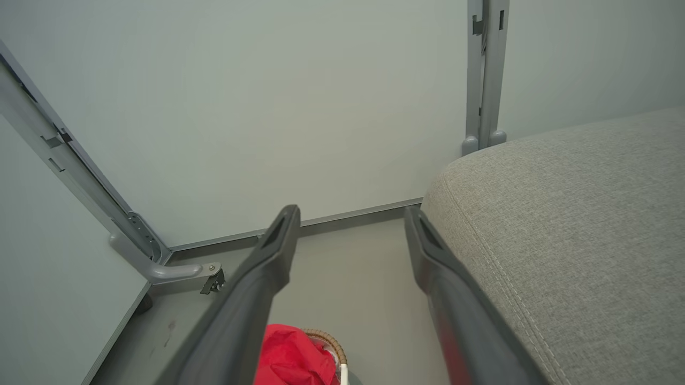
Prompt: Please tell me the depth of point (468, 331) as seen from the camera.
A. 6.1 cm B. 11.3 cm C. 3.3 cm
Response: A

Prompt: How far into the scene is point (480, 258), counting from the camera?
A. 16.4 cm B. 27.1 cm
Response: B

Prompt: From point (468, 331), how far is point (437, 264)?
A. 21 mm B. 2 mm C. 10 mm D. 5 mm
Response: A

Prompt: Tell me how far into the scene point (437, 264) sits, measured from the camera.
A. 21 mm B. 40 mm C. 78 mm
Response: C

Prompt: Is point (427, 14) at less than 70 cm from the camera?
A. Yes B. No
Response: A

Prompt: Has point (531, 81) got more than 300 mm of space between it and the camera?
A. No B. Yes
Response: B

